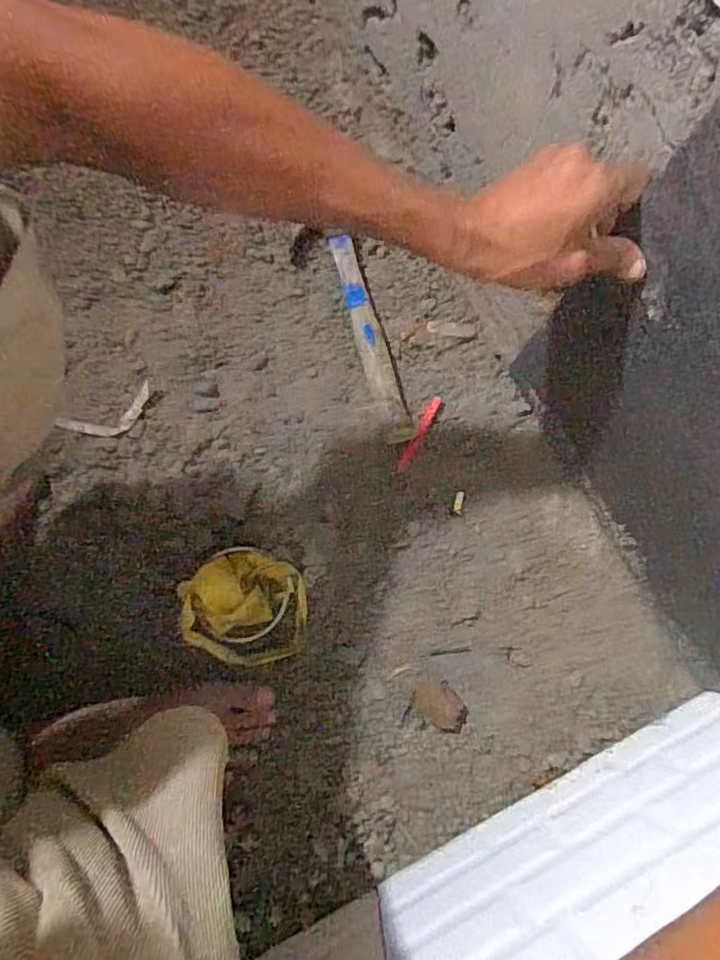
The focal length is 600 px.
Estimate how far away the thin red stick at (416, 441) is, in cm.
68.3
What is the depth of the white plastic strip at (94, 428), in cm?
68.2
